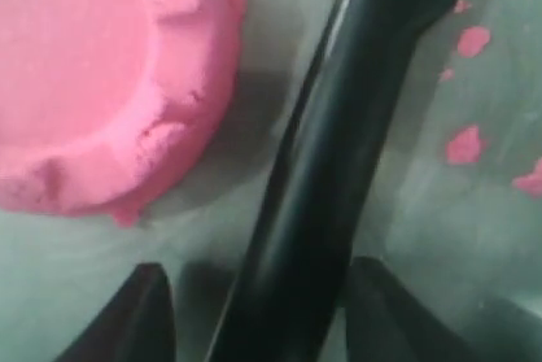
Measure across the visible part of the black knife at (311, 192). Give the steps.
True size ≈ 1.7 cm
Edges: (270, 178), (361, 210)
Size in the image = √((361 − 270)² + (210 − 178)²) = 96 px
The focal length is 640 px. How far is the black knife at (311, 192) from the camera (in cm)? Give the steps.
Distance from the camera = focal length × true size ÷ size in the image = 640 × 1.7 ÷ 96 = 11.3 cm
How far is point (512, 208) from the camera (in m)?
0.120
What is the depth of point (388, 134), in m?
0.121
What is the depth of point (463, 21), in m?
0.119
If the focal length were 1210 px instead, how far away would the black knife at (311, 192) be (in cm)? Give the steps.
Distance from the camera = focal length × true size ÷ size in the image = 1210 × 1.7 ÷ 96 = 21.4 cm
